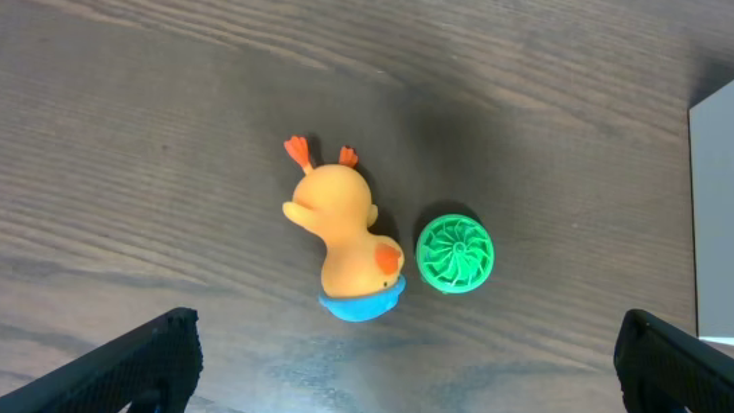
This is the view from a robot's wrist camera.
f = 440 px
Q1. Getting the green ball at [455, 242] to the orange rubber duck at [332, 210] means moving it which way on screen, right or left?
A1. left

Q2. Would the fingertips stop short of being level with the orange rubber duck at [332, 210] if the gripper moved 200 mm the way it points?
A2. No

